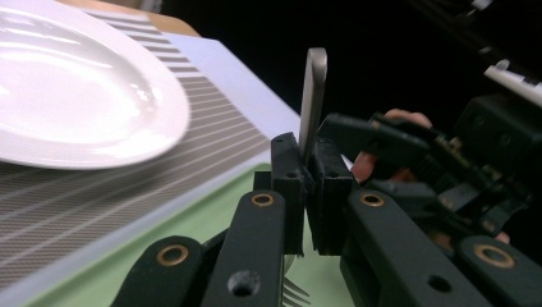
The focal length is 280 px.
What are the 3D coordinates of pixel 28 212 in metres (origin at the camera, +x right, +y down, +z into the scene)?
(-0.143, 0.036, 0.163)

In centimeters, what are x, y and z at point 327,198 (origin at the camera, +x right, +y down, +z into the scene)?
(1.7, 1.3, 7.9)

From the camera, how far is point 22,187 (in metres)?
0.17

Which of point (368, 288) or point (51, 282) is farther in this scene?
point (51, 282)

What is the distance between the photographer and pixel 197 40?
1.671ft

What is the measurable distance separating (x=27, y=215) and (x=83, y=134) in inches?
2.81

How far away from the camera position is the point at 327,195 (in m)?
0.08

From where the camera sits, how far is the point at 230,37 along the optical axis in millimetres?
1225

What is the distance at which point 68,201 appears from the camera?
7.09 inches

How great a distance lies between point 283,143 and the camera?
0.11 meters

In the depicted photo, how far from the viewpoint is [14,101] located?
0.20 meters

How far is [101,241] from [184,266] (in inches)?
6.14

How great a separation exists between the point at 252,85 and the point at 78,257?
405 mm

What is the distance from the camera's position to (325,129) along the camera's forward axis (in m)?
0.15

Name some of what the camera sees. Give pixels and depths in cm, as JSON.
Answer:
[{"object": "fork", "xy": [312, 96], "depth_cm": 8.0}]

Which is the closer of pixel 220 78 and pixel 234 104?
pixel 234 104

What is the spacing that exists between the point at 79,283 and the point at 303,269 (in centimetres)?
17.6
